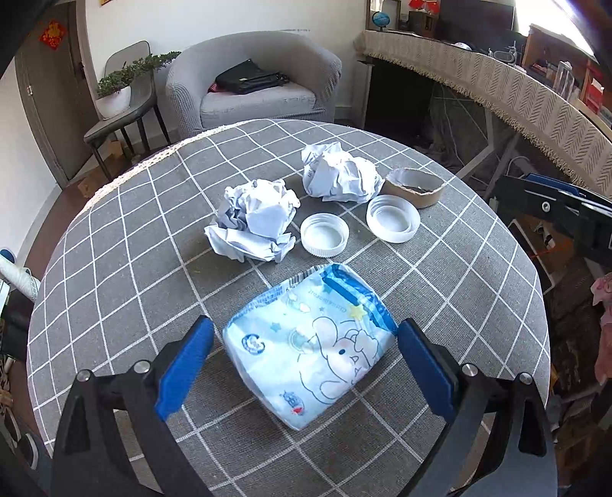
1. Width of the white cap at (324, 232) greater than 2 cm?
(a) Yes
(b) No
a
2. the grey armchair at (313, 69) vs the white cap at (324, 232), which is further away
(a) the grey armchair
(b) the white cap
a
